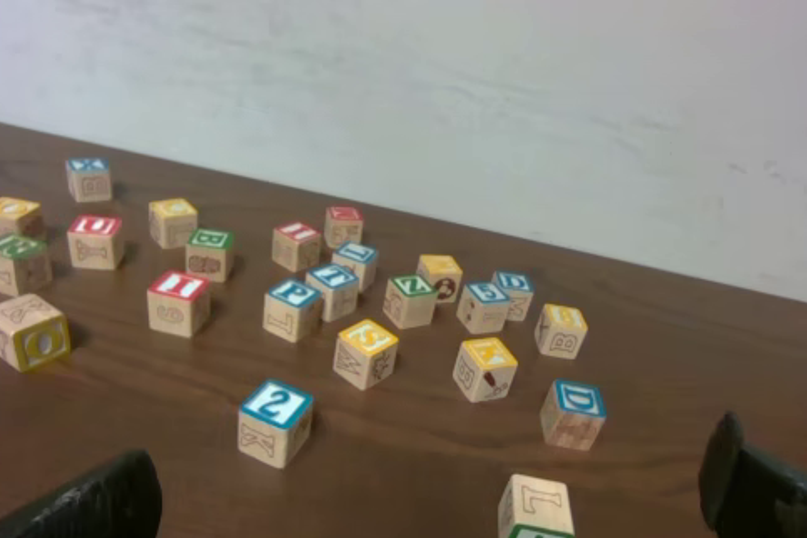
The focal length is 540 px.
<question>If the gripper moved a little to the right in this view, would it get closer to the green-lettered cube at <535, 523>?
[A] no
[B] yes</question>
<answer>[B] yes</answer>
<question>Seen from the wrist camera, if a straight sideways move brings the gripper against the green-lettered cube at <535, 523>, which side of the green-lettered cube at <535, 523>, right or left, stays untouched?
[A] left
[B] right</question>
<answer>[B] right</answer>
<question>Taking the top-left corner as the origin, which would have the maximum y pixel coordinate, the green-lettered cube at <535, 523> or the yellow-faced cube at <368, 345>?
[A] the yellow-faced cube
[B] the green-lettered cube</question>
<answer>[B] the green-lettered cube</answer>
